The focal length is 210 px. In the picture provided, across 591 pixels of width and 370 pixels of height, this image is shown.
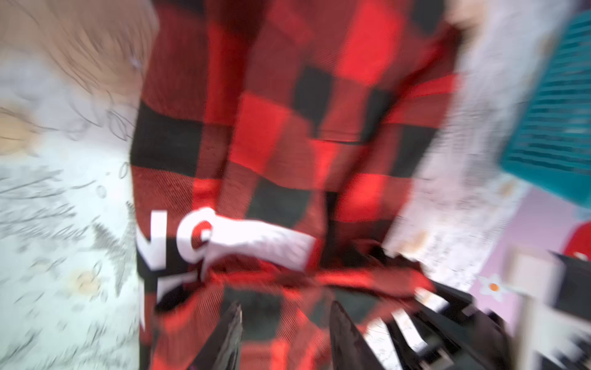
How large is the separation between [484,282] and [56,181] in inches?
31.28

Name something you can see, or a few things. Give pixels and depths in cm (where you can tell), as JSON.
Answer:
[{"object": "turquoise basket", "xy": [550, 112]}, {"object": "red fabric", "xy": [288, 128], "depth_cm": 12.1}]

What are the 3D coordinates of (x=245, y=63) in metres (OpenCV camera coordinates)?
(-0.021, -0.062, 0.105)

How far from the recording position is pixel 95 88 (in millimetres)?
96

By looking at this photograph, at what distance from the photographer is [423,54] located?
14.8 cm

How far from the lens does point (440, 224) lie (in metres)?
0.323

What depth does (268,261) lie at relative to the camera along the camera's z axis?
15.1cm

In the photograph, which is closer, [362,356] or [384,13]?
[362,356]

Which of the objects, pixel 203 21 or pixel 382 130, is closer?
pixel 203 21

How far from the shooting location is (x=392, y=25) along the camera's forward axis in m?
0.128

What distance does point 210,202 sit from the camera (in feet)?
0.412

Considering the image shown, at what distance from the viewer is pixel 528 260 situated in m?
0.134

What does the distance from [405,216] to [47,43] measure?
32.1 cm

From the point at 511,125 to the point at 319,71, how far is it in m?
0.371

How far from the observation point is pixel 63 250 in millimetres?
111

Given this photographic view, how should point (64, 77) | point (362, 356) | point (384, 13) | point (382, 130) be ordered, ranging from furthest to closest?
point (382, 130) > point (384, 13) > point (64, 77) > point (362, 356)

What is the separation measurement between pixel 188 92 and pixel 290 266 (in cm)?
12.7

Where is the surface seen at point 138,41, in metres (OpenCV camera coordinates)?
(-0.070, -0.066, 0.097)
